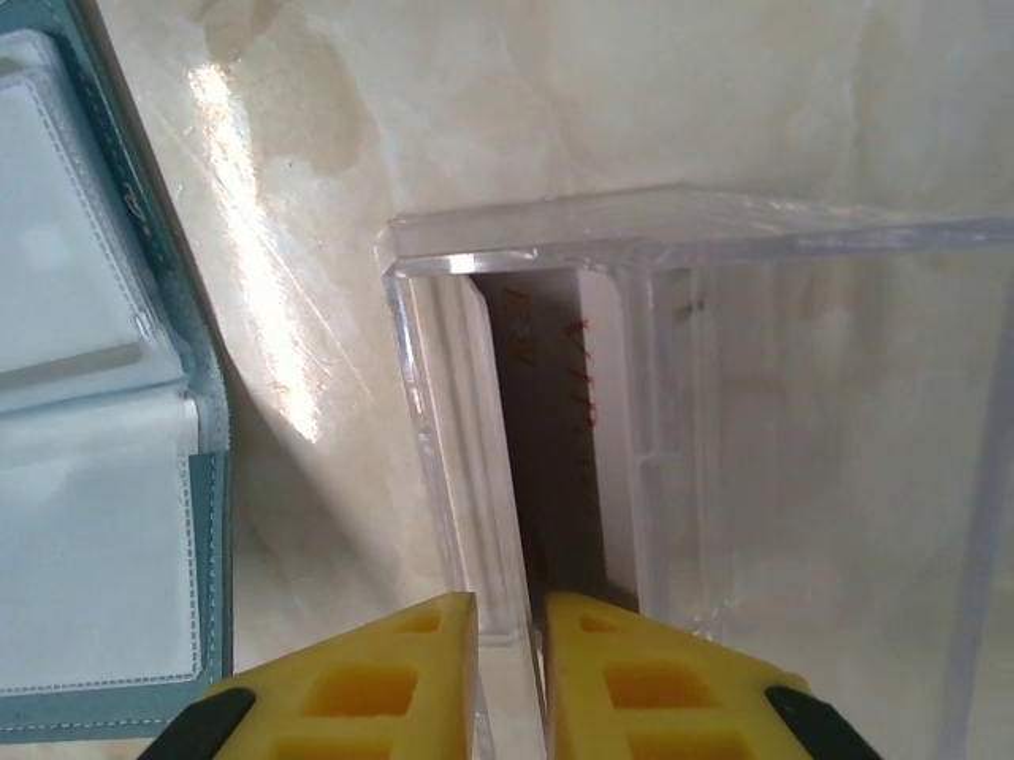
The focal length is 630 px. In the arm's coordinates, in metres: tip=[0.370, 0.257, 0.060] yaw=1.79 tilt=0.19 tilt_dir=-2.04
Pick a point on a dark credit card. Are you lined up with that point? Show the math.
Dark credit card: at (547, 429)
Spot straight below the gripper: (541, 473)
Gap right in the picture ≈ 0.003 m
Gap up in the picture ≈ 0.022 m
Picture right, in the arm's axes = (cos(yaw), sin(yaw)) = (cos(1.79), sin(1.79)) = (-0.217, 0.976)
Picture up, in the arm's axes = (-sin(yaw), cos(yaw)) = (-0.976, -0.217)
Move = gap right * picture right + gap up * picture up = 0.003 * (-0.217, 0.976) + 0.022 * (-0.976, -0.217) = (-0.022, -0.002) m
Goal = tip + move = (0.370, 0.257) + (-0.022, -0.002) = (0.348, 0.255) m
Length of the move = sqrt((-0.022)^2 + (-0.002)^2) = 0.022 m
Lined up (within 0.02 m)? 0.022 >= 0.02, so no
